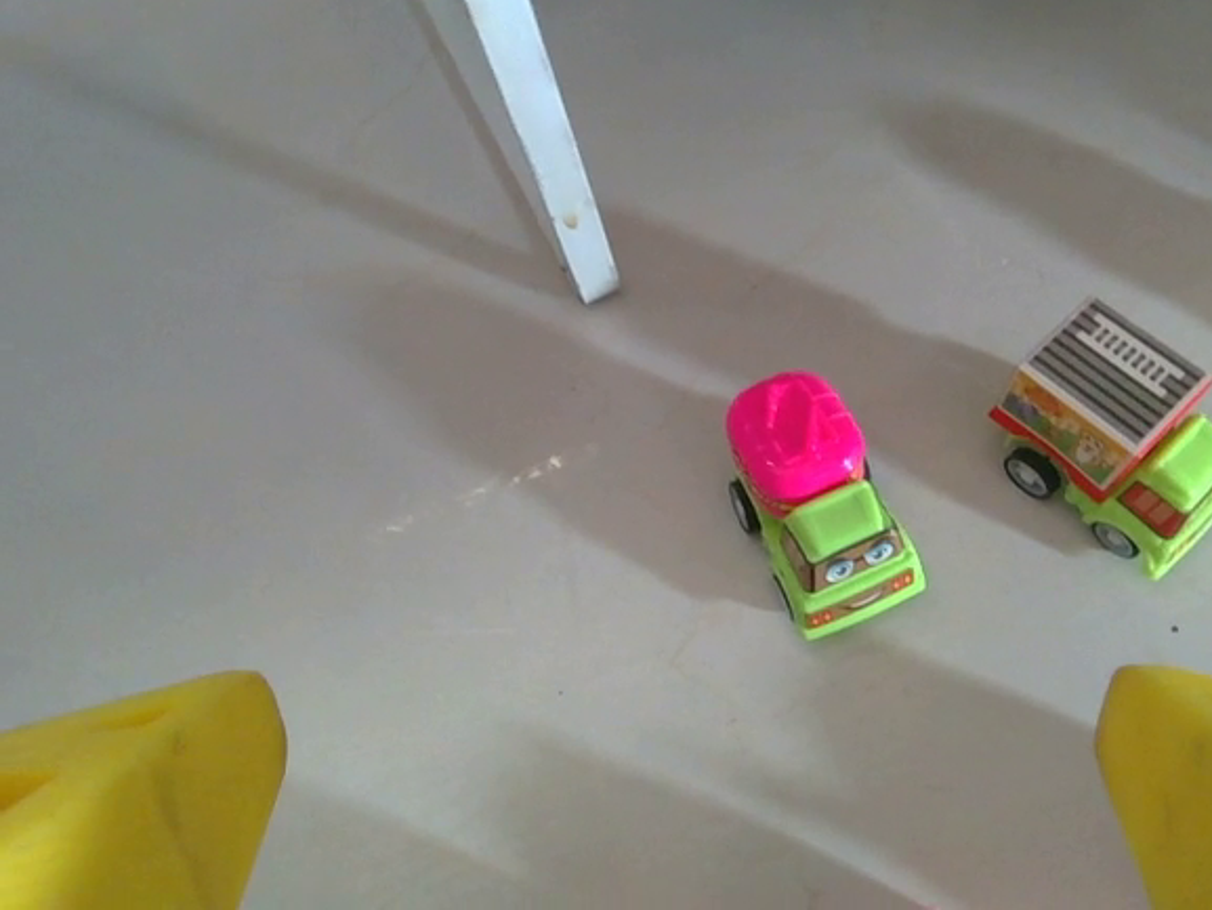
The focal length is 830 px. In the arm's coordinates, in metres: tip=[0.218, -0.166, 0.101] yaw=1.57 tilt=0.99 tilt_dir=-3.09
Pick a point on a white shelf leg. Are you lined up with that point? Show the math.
White shelf leg: at (515, 91)
Going straight down, the gripper lands at: (723, 793)
Error right in the picture ≈ -0.035 m
Error up in the picture ≈ 0.128 m
Picture right, in the arm's axes = (cos(yaw), sin(yaw)) = (cos(1.57), sin(1.57)) = (0.001, 1.000)
Picture up, in the arm's axes = (-sin(yaw), cos(yaw)) = (-1.000, 0.001)
Move = error right * picture right + error up * picture up = -0.035 * (0.001, 1.000) + 0.128 * (-1.000, 0.001) = (-0.128, -0.035) m
Target = tip + move = (0.218, -0.166) + (-0.128, -0.035) = (0.090, -0.201) m
Distance to move = sqrt((-0.128)^2 + (-0.035)^2) = 0.133 m
Lined up (within 0.02 m)? 0.133 >= 0.02, so no
